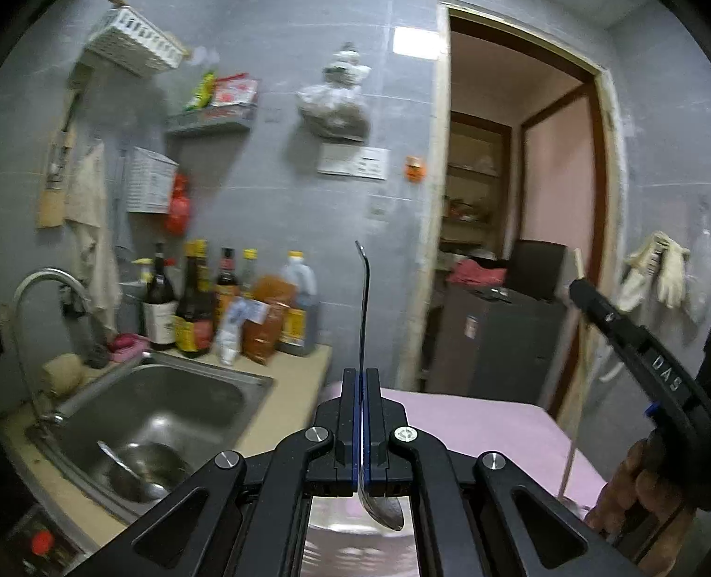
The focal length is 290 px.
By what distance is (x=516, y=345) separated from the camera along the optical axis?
115.3 centimetres

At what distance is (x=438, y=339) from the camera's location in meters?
1.610

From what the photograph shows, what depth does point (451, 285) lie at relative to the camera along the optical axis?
152.1 cm

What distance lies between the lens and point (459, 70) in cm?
151.6

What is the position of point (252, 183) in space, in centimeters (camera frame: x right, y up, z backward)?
(-28.5, 29.4, -72.4)

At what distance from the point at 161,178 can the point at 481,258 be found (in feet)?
6.142

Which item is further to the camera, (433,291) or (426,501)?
(433,291)

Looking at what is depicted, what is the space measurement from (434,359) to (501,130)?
1.757 metres

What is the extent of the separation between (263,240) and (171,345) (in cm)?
37.4

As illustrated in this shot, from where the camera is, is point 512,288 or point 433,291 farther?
point 433,291

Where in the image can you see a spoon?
[363, 316]

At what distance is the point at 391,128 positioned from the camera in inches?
26.86

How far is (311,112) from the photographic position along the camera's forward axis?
23.36 inches

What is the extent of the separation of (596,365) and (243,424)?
1.125 meters

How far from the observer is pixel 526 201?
1651 mm

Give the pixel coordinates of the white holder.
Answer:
[355,554]

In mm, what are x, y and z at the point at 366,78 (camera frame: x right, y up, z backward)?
(30, 598, -655)

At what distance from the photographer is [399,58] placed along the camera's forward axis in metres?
0.639

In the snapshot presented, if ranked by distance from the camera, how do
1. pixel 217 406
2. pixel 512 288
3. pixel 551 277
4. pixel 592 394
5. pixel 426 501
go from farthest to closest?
pixel 512 288
pixel 551 277
pixel 592 394
pixel 217 406
pixel 426 501
